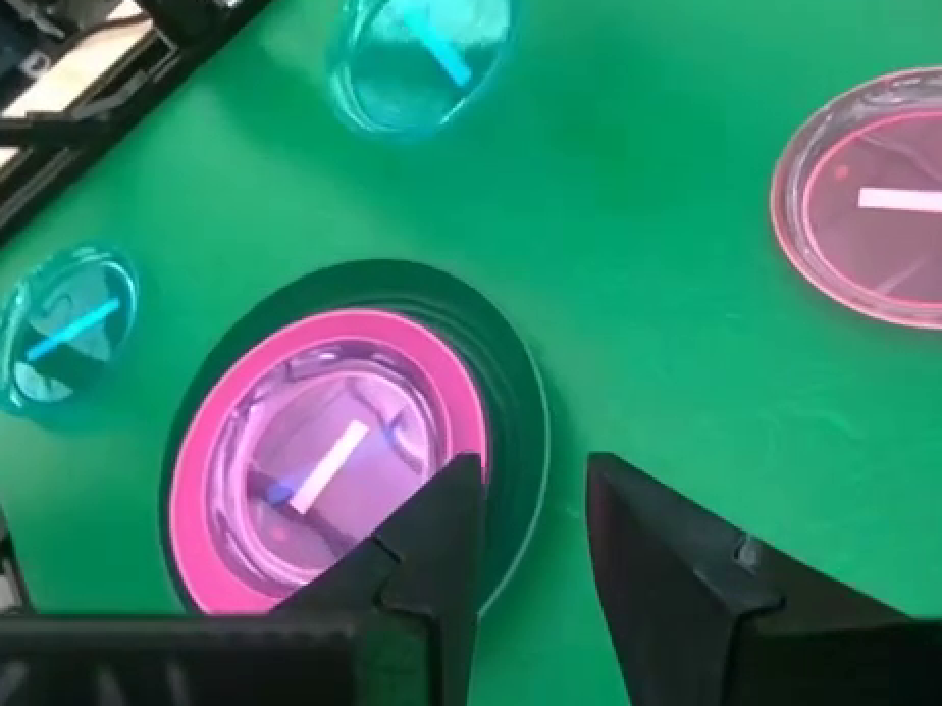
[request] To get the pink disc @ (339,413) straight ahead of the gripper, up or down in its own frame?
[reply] down
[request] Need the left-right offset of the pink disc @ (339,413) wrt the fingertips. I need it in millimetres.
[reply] left: 85 mm
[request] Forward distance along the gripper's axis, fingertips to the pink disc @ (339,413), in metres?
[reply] 0.256 m
